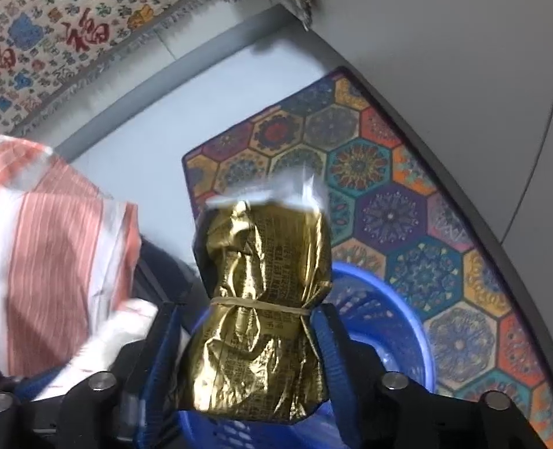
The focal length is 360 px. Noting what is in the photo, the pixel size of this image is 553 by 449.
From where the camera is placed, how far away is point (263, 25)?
3.102ft

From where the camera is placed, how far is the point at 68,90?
83.8cm

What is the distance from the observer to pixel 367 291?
35.1 cm

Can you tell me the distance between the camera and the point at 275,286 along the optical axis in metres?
0.12

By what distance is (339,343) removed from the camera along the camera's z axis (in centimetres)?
9.4

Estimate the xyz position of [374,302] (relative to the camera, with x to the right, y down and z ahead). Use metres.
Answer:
(0.106, 0.084, 0.367)

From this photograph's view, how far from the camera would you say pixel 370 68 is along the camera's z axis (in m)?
0.59

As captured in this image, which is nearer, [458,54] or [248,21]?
[458,54]

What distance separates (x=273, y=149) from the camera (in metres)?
0.78

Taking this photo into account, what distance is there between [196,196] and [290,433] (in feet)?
1.78

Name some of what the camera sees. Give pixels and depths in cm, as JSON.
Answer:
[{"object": "gold foil bag", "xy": [264, 302], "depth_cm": 11.2}]

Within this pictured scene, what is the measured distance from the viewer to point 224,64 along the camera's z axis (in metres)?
1.00

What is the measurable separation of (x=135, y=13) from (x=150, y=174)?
1.437ft

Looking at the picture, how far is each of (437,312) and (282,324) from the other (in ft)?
1.62

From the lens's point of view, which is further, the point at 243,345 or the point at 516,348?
the point at 516,348

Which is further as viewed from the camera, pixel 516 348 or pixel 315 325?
pixel 516 348

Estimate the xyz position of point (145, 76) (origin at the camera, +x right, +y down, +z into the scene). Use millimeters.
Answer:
(-382, -441, 932)

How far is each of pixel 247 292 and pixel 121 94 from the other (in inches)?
40.84
